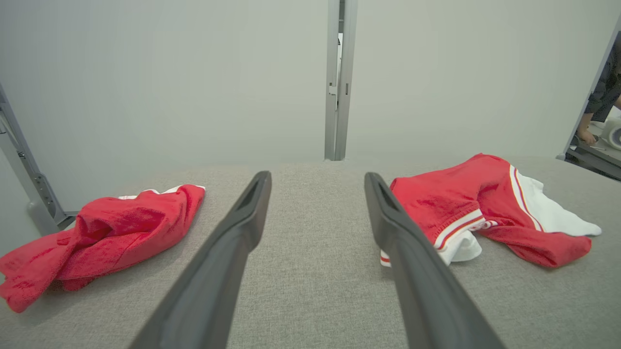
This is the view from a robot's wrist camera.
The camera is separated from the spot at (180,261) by 10.7 in.
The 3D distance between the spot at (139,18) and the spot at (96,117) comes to 13.2 in.
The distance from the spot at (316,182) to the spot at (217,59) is 20.1 in.
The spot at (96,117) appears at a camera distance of 28.1 in.
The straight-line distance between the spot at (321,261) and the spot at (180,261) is 6.5 in.
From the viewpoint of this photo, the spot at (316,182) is 17.0 in away.
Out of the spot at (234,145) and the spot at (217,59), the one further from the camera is the spot at (234,145).
